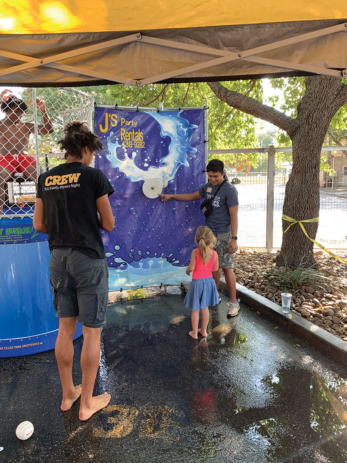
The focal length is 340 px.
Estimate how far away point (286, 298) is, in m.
4.266
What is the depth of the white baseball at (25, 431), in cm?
243.2
